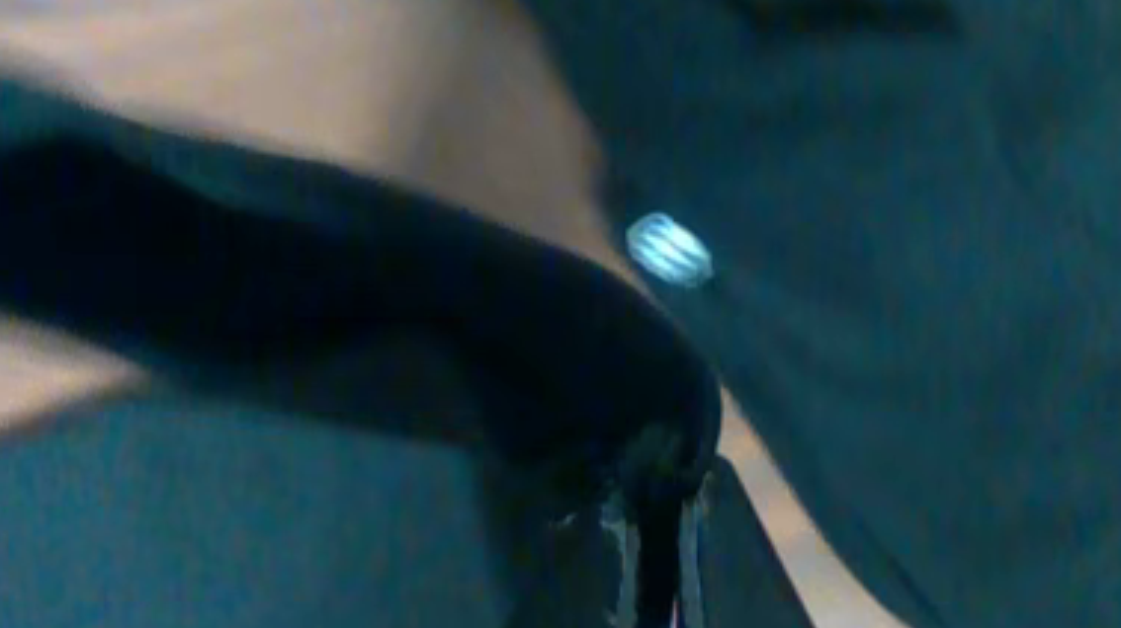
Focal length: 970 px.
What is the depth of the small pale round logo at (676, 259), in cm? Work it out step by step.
Physical size ≈ 2.7 cm
Endpoints: (638, 221), (701, 284)
Size in pixels = √((701 − 638)² + (284 − 221)²) = 89 px
Depth = focal length × physical size / size in pixels = 970 × 2.7 / 89 = 29.4 cm
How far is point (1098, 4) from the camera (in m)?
0.310
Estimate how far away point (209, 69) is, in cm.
31.4
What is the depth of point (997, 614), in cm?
28.5
